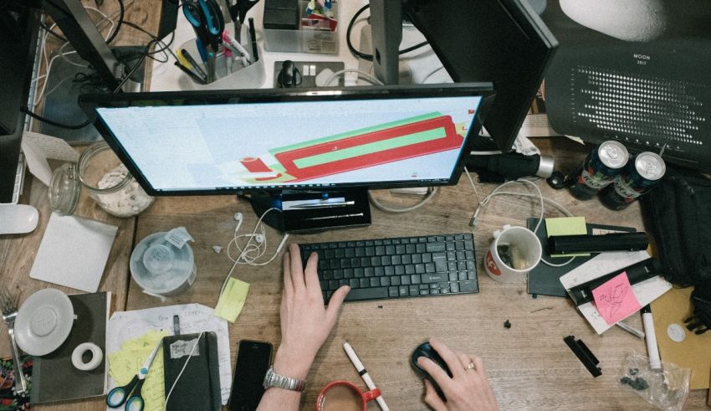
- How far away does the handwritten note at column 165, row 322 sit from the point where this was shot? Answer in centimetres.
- 122.3 centimetres
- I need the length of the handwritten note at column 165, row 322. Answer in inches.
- 10.5 inches
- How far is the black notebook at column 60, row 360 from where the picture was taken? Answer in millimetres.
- 1178 millimetres
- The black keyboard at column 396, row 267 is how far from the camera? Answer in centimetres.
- 127.7 centimetres
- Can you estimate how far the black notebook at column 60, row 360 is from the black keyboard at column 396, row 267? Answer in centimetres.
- 74.9 centimetres
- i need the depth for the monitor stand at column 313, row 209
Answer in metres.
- 1.315 metres
